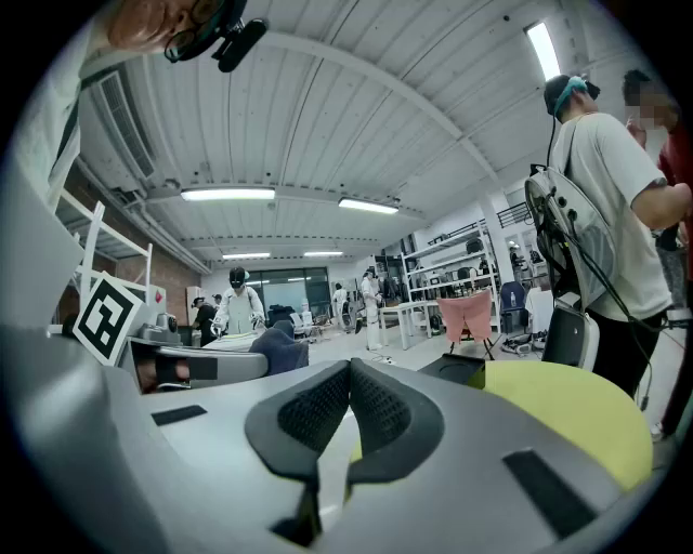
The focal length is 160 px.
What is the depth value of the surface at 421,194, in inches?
121.1 inches

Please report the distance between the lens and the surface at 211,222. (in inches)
110.7 inches

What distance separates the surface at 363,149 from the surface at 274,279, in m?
4.405 meters

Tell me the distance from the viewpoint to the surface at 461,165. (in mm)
2158 millimeters

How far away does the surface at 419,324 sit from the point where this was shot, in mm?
3915 millimeters

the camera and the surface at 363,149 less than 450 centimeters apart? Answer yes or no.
Yes

